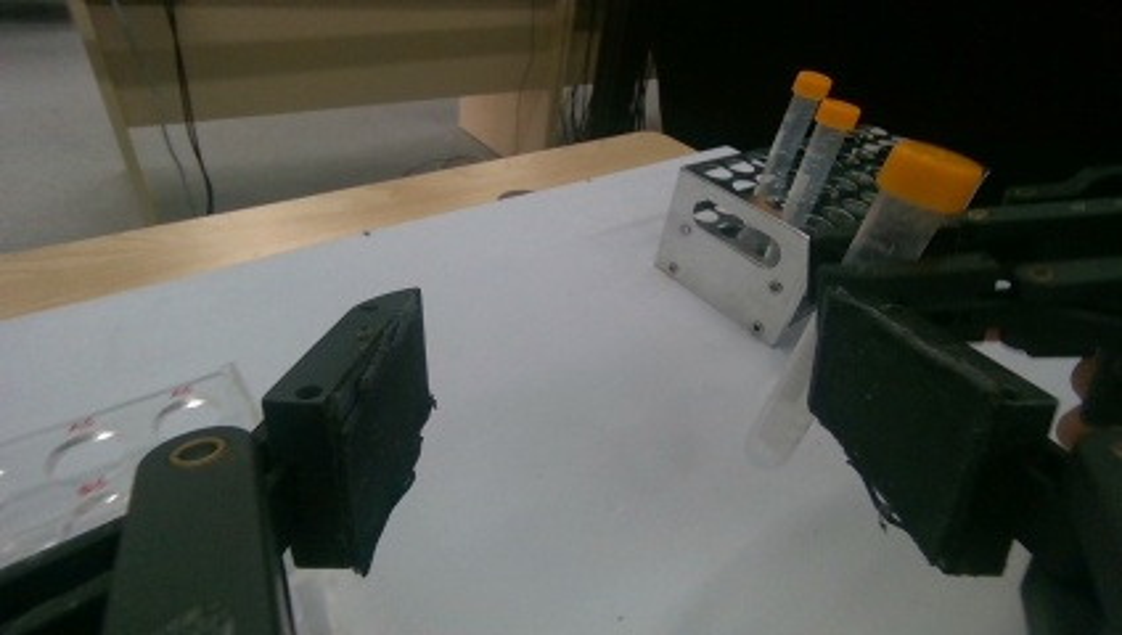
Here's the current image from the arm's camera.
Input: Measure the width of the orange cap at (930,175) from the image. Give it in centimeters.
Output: 1.5 centimeters
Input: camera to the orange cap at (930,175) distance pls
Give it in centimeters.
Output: 13.8 centimeters
